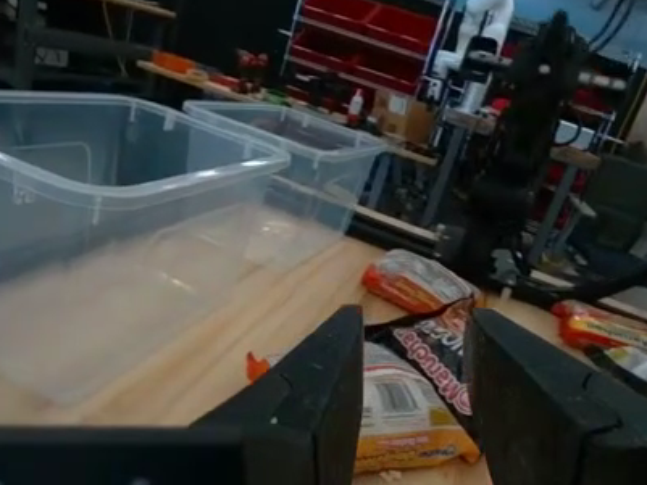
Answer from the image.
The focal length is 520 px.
Tell me the sideways distance I'd have to cover to line up with the dark packet at (x=442, y=356). (in cm) Use signs: + is left.
=> -4.5
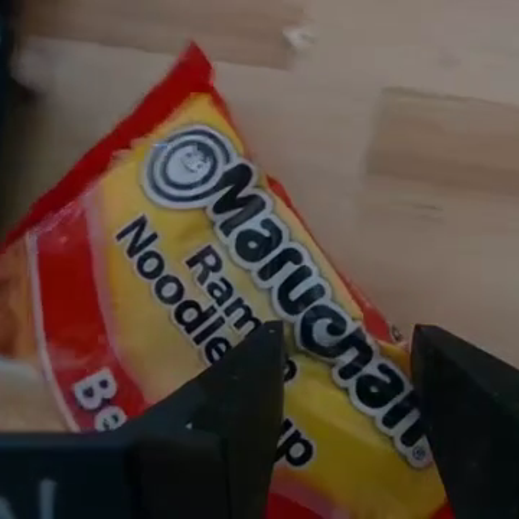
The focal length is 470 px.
Tell me the sideways distance I'd have to cover to line up with the orange-yellow crinkly plastic packet at (x=205, y=317). (in cm) Positive means left.
=> 3.5
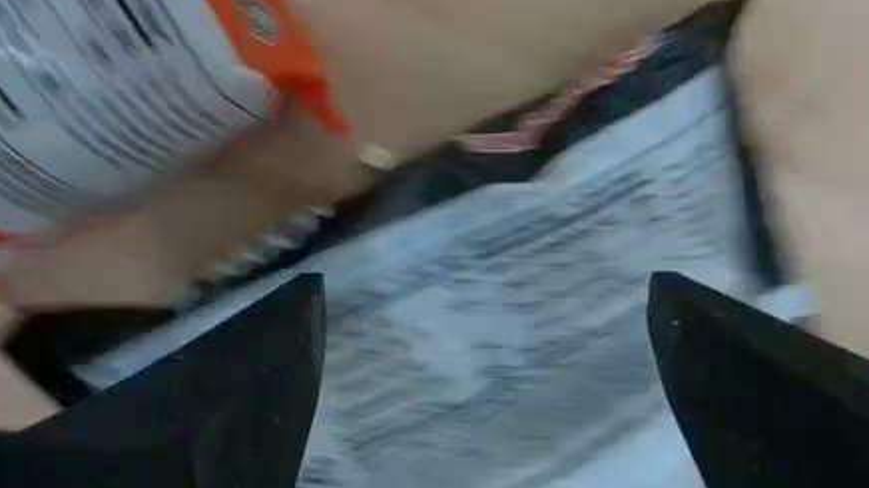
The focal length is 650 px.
Tell me the sideways distance I'd have to cover to line up with the black-and-silver packet at (x=539, y=301). (in cm) Use signs: + is left.
=> -1.2
